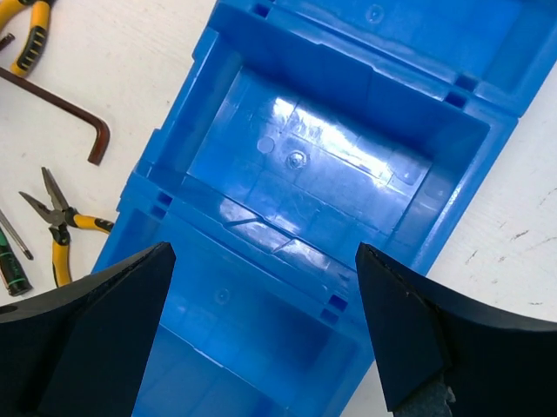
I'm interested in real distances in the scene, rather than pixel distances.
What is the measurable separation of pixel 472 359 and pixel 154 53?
388mm

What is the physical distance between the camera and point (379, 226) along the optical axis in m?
0.313

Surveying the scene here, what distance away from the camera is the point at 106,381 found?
94mm

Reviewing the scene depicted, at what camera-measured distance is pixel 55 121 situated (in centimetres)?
37.9

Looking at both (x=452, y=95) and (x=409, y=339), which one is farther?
(x=452, y=95)

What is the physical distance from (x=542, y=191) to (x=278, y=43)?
0.829 feet

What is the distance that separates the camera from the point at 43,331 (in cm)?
6.8

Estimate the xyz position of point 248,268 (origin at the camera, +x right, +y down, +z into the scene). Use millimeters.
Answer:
(-20, 36, 226)

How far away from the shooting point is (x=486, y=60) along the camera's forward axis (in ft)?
0.950

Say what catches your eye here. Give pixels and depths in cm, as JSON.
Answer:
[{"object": "dark screwdriver", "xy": [13, 263], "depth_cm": 38.5}, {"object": "bins", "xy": [178, 130], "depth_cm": 30.9}, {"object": "hex key", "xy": [61, 103], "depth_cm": 37.2}]

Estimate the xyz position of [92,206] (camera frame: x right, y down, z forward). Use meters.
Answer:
(-0.204, -0.008, 0.372)

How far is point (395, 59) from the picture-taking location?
0.682 ft

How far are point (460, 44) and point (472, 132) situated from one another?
0.132 m

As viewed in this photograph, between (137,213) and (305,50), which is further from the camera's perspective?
(137,213)

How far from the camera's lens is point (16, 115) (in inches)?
15.32

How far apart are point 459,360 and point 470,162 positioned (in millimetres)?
163

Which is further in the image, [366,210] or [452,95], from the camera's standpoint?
[366,210]

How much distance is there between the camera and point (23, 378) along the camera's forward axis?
6.4 cm
